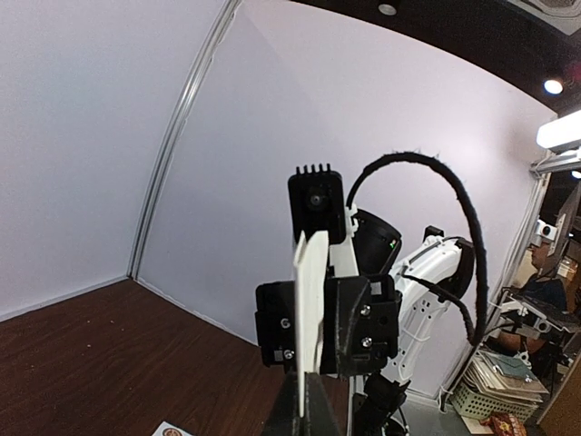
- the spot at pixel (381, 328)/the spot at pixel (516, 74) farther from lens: the spot at pixel (516, 74)
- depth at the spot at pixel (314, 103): 765 mm
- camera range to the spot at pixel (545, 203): 682 mm
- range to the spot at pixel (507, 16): 1720 mm
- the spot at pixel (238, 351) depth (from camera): 709 mm
